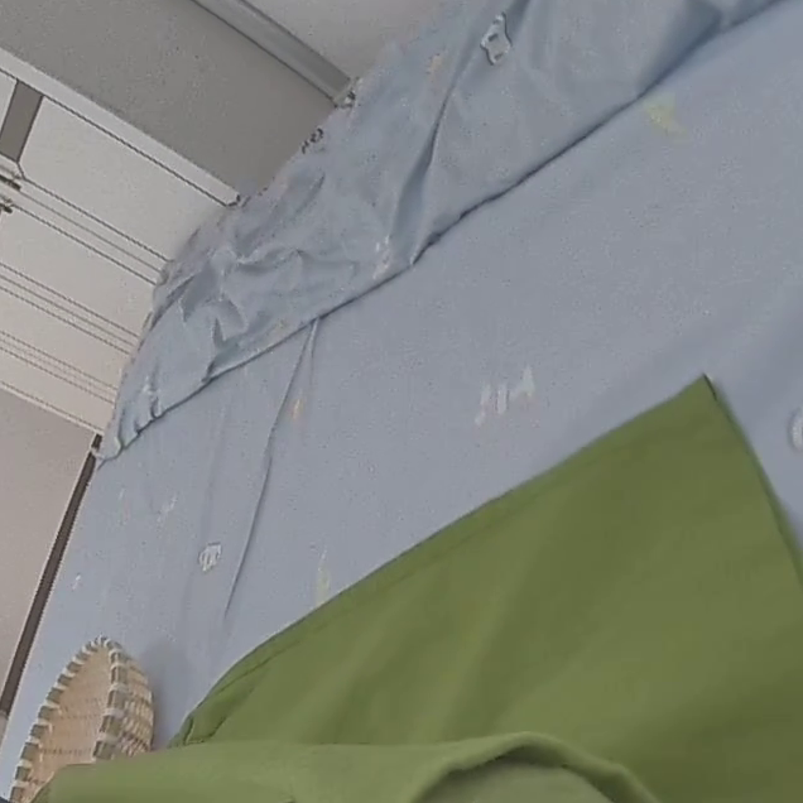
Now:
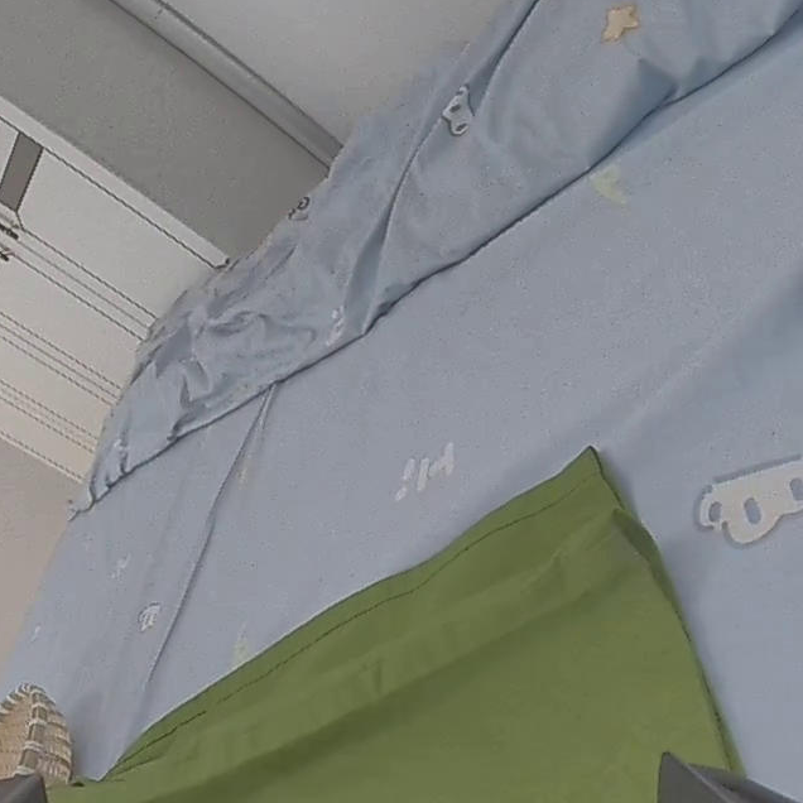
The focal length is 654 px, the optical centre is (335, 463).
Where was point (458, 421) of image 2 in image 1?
[532, 347]
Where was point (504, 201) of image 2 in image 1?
[553, 131]
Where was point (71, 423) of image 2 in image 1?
[85, 374]
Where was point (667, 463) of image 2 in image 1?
[758, 388]
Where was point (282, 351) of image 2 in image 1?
[322, 286]
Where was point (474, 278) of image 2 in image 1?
[527, 208]
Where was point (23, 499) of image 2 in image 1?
[35, 451]
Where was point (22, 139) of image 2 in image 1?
[20, 87]
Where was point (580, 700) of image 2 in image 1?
[695, 598]
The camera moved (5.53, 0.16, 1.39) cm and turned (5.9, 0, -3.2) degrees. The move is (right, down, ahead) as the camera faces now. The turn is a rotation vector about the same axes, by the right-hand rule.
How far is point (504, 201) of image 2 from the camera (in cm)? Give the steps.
Same point in image 1: (553, 131)
Lens distortion: too large to triangulate
Depth ≈ 49.6 cm
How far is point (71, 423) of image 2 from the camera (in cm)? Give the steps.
Same point in image 1: (85, 374)
Lens distortion: too large to triangulate
Depth ≈ 224.4 cm
